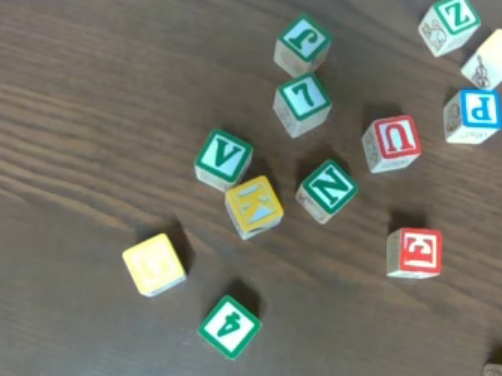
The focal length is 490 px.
Input: Would you mind estimating how wide the cube at <301, 99> is? (Unit: centimetres) Number only.
Output: 3.7
Input: How far from the camera would you say the wooden block at <498, 56> is? (Unit: centimetres) Number only.
Output: 36.4
Input: What's the straight distance from the cube at <301, 99> over to the wooden block at <498, 56>? (Unit: centimetres) Number only.
Output: 15.6
